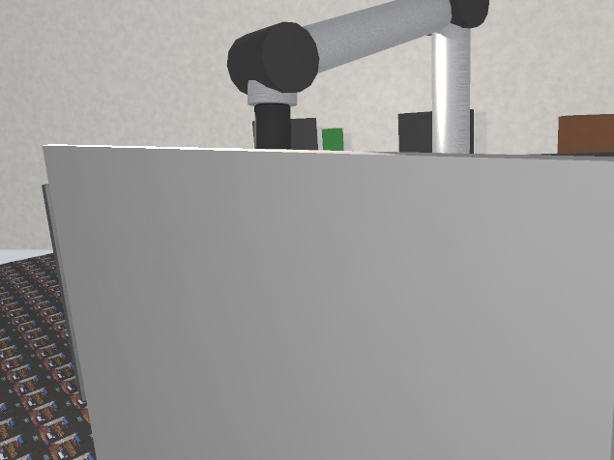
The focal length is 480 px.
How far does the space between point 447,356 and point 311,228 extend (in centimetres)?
15.3

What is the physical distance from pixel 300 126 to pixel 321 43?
6.999 feet

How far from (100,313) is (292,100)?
22.12 inches

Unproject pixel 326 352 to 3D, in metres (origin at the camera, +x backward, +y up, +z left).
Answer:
(-0.438, -0.109, -0.018)

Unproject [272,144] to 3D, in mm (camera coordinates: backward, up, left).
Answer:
(-788, 140, 57)

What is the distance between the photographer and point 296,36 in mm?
750

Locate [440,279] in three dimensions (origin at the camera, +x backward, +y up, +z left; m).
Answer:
(-0.325, -0.033, -0.090)

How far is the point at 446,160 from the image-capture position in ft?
0.991

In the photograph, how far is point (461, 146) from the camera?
104.1cm

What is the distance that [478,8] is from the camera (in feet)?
3.202

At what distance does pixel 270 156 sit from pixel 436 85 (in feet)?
2.336

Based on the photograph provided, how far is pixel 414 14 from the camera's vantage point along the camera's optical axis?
0.904 metres

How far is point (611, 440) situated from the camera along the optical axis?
0.261 m

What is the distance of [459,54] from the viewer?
39.18 inches

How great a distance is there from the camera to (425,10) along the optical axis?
0.919 metres

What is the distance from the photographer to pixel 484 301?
0.302 metres

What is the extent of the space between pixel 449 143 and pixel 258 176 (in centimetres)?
69.2
